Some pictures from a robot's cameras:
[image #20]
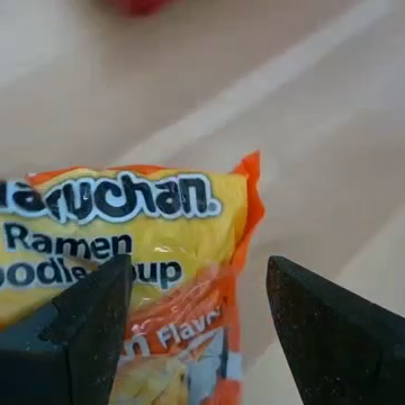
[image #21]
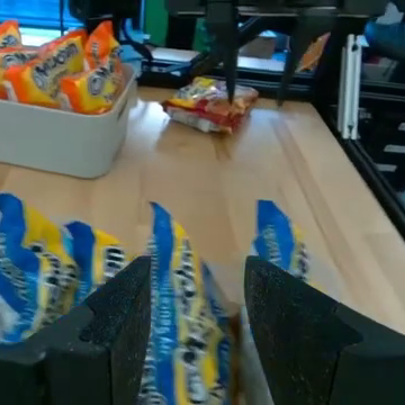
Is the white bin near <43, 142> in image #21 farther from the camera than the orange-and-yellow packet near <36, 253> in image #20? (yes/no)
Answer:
Yes
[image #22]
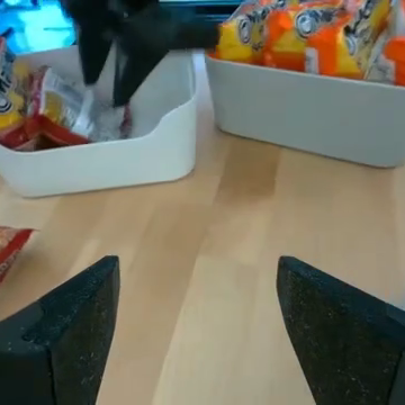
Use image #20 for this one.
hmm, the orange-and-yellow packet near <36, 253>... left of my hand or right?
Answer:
Left
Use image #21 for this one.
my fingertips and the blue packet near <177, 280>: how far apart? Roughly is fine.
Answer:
8cm
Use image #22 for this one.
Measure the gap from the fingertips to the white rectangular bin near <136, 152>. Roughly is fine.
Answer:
21cm
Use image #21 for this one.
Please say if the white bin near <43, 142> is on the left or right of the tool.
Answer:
Left
